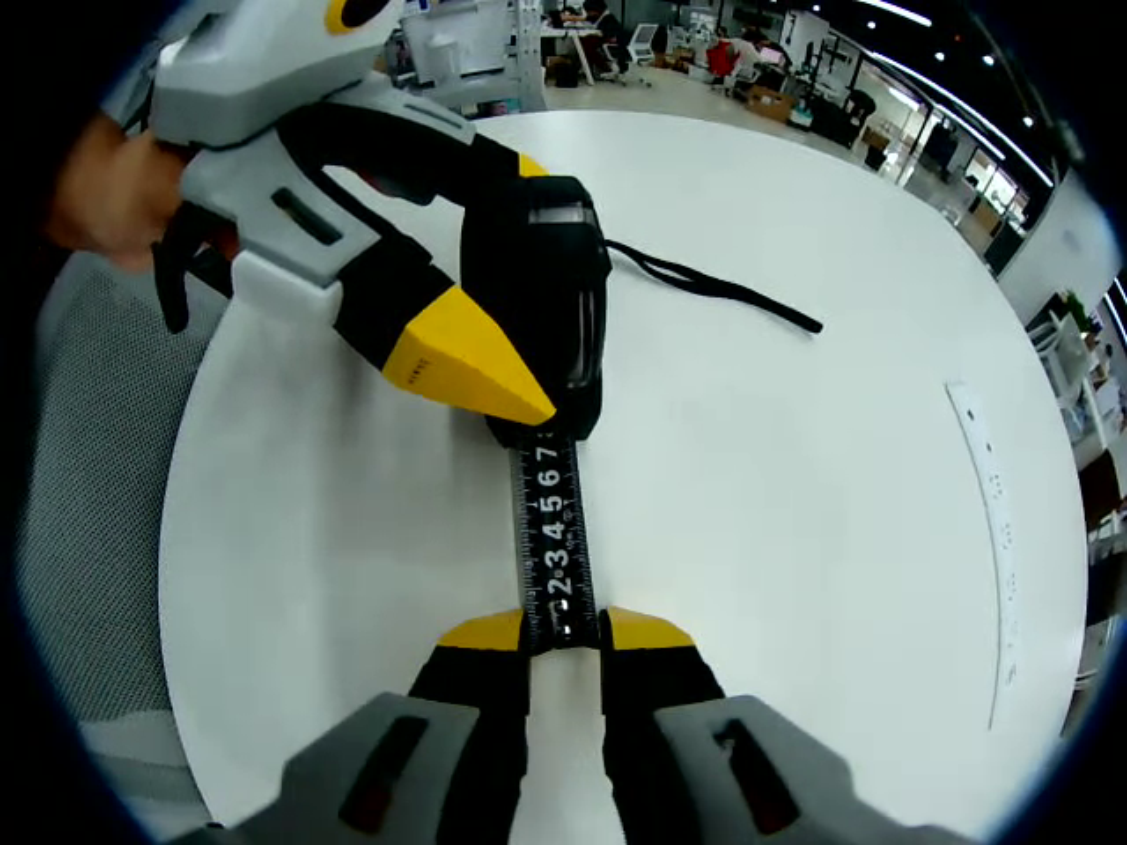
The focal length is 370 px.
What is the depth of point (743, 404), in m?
0.161
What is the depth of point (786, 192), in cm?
26.3
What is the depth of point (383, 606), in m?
0.124
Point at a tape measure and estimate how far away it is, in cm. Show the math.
Pixel: (553, 564)
Endpoints: (516, 545), (584, 540)
Size in the image = √((584 - 516)² + (545 - 540)²) = 68 px
Real size ≈ 2.3 cm
Depth = focal length · real size / size in the image = 370 · 2.3 / 68 = 12.5 cm
